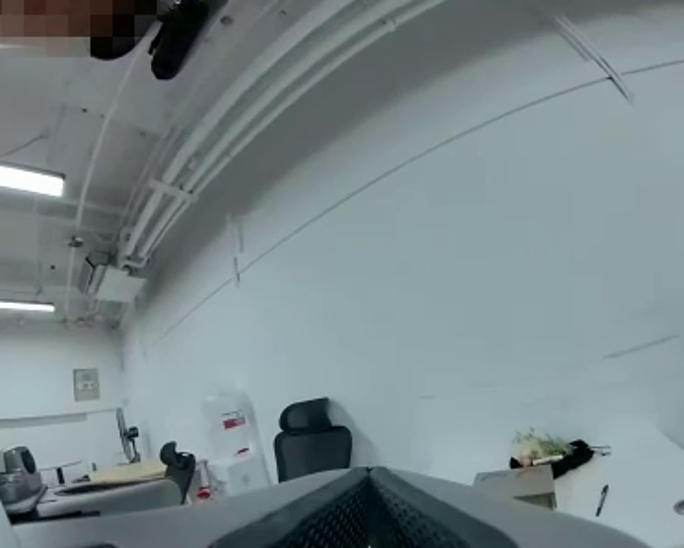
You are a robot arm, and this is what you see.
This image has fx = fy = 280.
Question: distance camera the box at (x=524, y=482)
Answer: About 0.54 m from the camera.

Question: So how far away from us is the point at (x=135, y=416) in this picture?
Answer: Close to 3.46 m.

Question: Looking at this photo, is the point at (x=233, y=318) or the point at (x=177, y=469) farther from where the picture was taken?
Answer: I'd go with the point at (x=233, y=318).

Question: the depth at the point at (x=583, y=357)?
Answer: 0.77 m from the camera.

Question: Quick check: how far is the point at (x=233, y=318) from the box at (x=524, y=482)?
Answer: Looks like 2.08 m.

